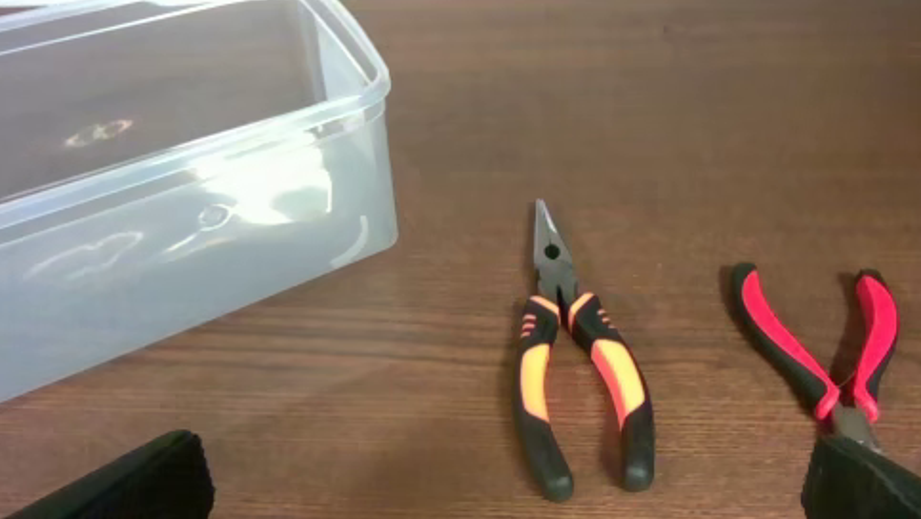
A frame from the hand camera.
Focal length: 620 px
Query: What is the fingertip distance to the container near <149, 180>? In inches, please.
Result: 7.9 inches
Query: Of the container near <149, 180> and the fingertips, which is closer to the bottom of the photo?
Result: the fingertips
